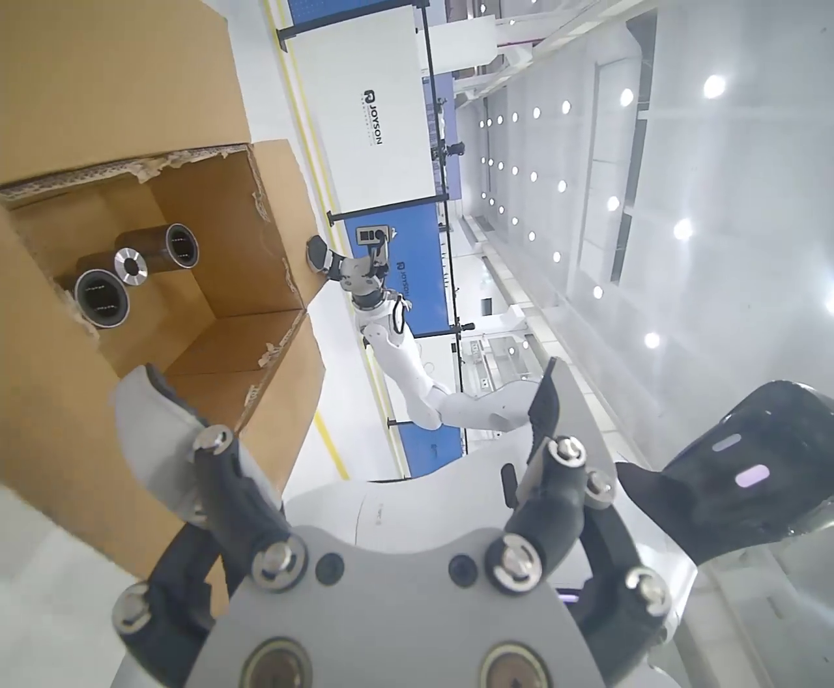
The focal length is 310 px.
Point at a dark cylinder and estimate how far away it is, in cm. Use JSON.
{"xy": [166, 247], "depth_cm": 32.8}
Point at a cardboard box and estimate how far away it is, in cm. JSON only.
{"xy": [122, 129], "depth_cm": 18.1}
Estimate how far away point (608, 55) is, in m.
4.470
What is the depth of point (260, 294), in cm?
45.5
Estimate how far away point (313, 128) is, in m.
2.546
